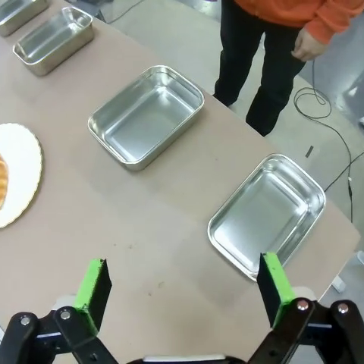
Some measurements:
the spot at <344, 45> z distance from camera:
1.80m
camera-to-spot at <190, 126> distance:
0.48m
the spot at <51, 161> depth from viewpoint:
0.47m
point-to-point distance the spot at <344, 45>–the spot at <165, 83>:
2.14m
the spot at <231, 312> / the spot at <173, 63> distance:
1.63m
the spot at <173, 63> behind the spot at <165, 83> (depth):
1.19m
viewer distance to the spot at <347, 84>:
1.66m
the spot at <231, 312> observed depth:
0.40m
